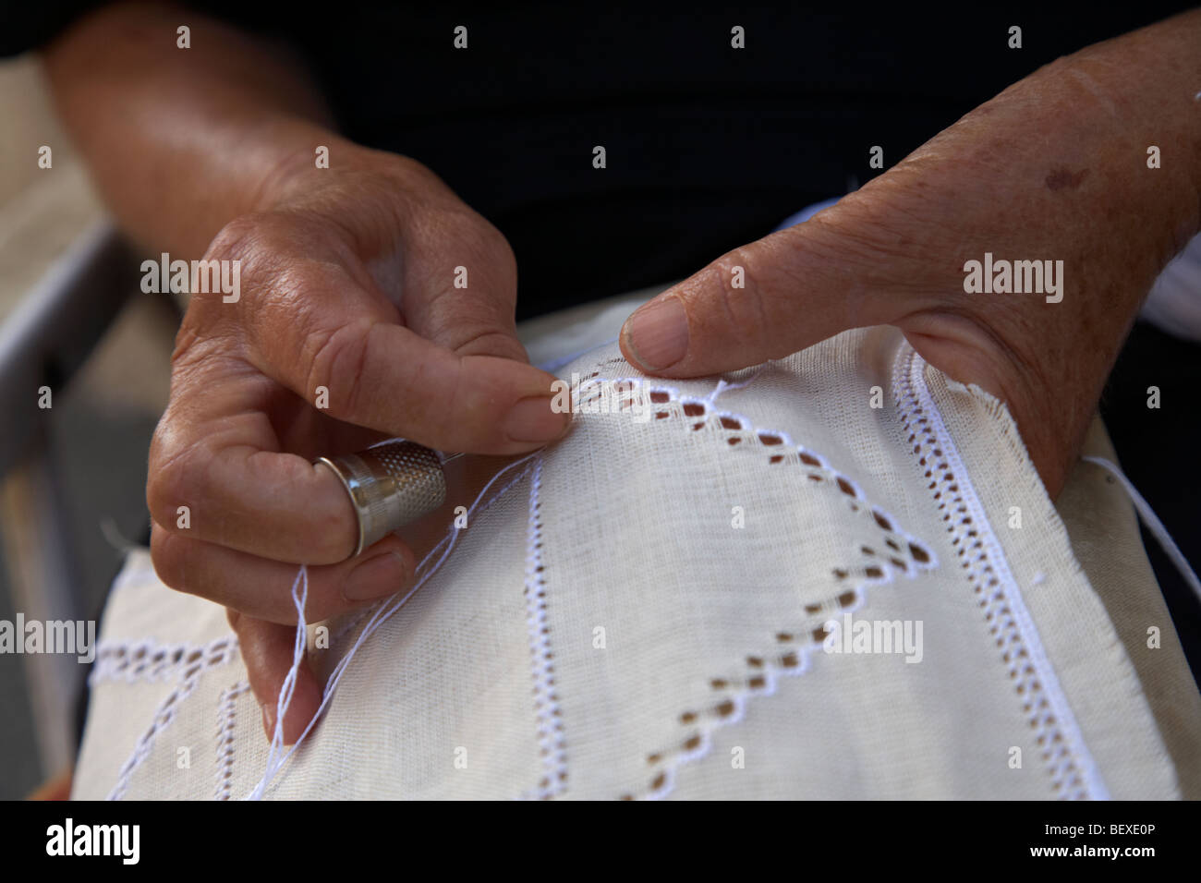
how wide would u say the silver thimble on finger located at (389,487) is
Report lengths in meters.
0.017 meters
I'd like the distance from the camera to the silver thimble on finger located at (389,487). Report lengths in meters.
0.273 meters
